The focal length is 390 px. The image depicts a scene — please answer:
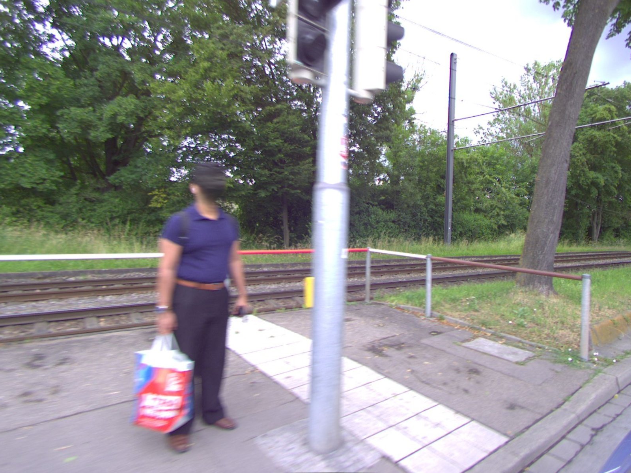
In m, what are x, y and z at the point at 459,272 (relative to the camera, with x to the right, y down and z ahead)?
(5.10, 1.22, 13.60)

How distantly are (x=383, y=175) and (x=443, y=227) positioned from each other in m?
4.97

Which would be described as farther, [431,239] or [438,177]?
[438,177]

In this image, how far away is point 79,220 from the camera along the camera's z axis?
16.3m

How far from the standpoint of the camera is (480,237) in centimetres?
2708

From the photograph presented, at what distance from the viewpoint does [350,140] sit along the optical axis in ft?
8.42

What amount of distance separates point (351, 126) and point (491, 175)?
1208 inches

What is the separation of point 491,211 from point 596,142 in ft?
37.0

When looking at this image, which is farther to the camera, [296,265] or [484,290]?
[296,265]

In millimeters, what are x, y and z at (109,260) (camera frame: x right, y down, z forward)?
(-6094, 678, 11915)

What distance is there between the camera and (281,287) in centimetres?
964

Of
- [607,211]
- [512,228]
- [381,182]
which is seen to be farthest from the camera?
[607,211]

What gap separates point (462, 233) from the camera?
87.9 ft

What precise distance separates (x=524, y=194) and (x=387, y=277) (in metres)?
24.9

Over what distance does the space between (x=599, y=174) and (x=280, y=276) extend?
31.9 meters

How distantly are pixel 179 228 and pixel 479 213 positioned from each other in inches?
1319

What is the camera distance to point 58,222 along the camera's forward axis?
15990 mm

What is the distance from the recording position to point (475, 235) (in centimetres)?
2665

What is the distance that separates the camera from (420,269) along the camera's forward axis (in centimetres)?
1414

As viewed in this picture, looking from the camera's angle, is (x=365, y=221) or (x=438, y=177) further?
(x=438, y=177)

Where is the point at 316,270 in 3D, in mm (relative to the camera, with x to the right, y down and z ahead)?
(42, 1136, 13405)

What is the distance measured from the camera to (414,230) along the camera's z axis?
934 inches

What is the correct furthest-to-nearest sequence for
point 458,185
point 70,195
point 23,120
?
1. point 458,185
2. point 70,195
3. point 23,120
